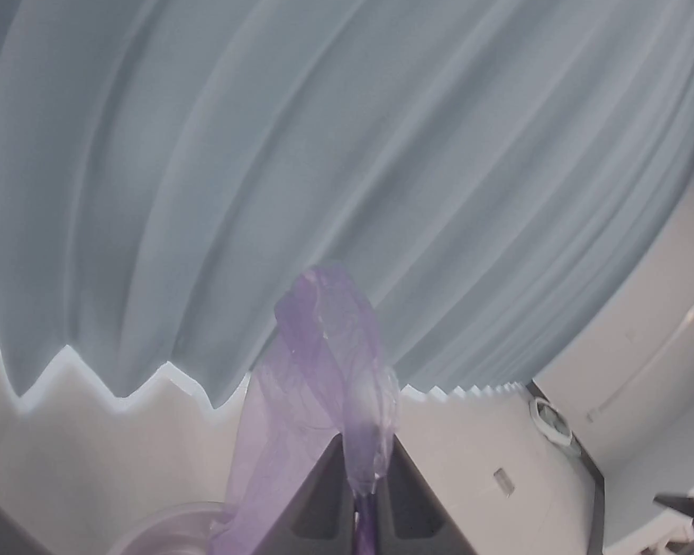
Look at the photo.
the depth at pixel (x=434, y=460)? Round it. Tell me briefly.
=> Estimated at 74 cm.
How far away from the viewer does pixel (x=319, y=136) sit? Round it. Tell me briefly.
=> 31 cm or so.
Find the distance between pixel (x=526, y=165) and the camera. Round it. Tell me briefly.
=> About 48 cm.
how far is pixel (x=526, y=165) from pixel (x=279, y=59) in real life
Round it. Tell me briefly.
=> About 50 cm, straight-line.
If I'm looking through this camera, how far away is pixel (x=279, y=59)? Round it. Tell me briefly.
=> It's about 25 cm away.
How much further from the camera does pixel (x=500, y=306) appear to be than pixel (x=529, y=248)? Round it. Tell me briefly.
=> Roughly 12 cm farther from the camera.
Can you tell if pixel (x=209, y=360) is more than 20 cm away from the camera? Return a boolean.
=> True
